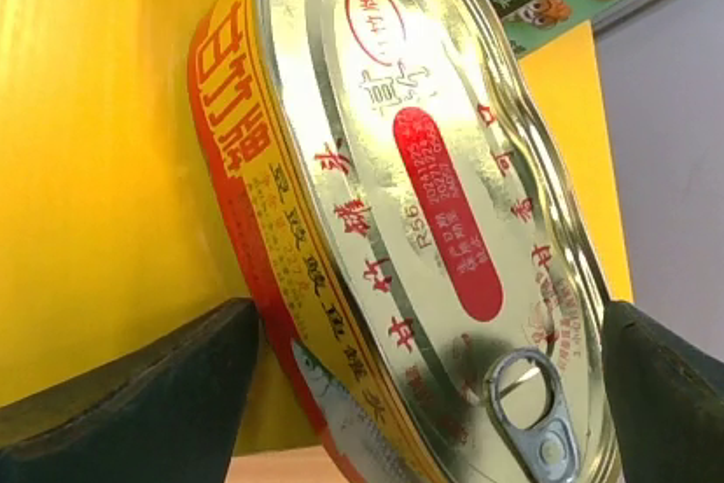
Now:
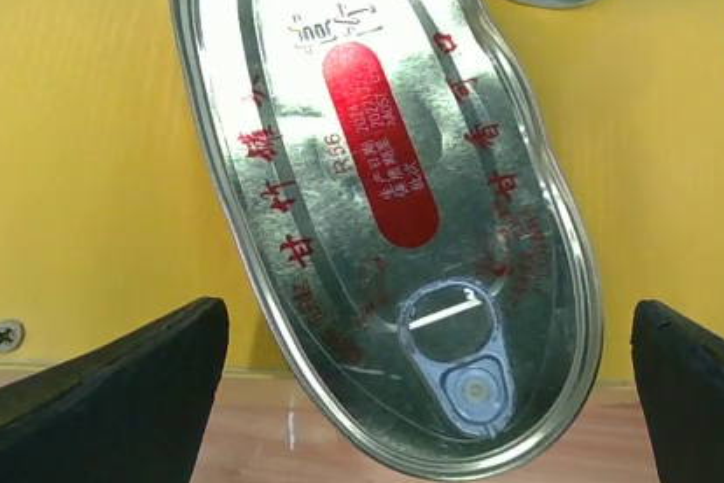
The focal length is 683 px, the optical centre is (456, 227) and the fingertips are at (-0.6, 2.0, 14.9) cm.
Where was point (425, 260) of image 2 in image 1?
[499, 333]
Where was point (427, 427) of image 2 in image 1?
out of view
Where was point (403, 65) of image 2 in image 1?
[457, 135]
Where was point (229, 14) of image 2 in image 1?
[305, 64]
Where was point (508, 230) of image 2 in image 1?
[549, 299]
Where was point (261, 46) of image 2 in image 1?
[339, 104]
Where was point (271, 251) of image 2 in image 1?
[381, 336]
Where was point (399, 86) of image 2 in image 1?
[457, 156]
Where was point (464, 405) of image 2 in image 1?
[544, 466]
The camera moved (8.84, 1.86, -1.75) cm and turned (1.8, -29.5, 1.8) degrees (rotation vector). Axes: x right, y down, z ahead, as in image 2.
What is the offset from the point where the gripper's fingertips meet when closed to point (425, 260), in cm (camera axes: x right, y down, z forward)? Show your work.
Match in image 1: (499, 333)
Lens distortion: small
Corrected for the turn = (499, 333) rotated by (-1.8, 29.5, -1.8) degrees = (908, 370)
Parallax in x = 908 - 425 = 483 px
Pixels from centre = 908 - 456 = 452 px
Depth = (focal length * move right - pixels from centre * move ahead) / parallax = (683 * 8.84 - 452 * (-1.75)) / 483 = (6037.72 - (-791)) / 483 = 6828.72 / 483 = 14.1 cm
Right of the camera = (x - centre x) * depth / focal length = (425 - 456) * 14.1 / 683 = -0.6 cm
Down from the camera = (y - centre y) * depth / focal length = (260 - 227) * 14.1 / 683 = 0.7 cm
From the fingertips = (right, down, depth) - fingertips = (-0.6, 0.7, 14.1) - (-0.6, 2.0, 14.9) = (0.0, -1.3, -0.8) cm
Is that point where the fingertips would close? maybe
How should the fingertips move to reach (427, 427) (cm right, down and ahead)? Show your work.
Match in image 1: out of view, so can't triangulate
Depth: about 13.2 cm
Right of the camera = (x - centre x) * depth / focal length = (427 - 456) * 13.2 / 683 = -0.6 cm
Down from the camera = (y - centre y) * depth / focal length = (427 - 227) * 13.2 / 683 = 3.9 cm
From the fingertips = (right, down, depth) - fingertips = (-0.6, 3.9, 13.2) - (-0.6, 2.0, 14.9) = (0.0, 1.9, -1.7) cm
Is that point where the fingertips would close? maybe
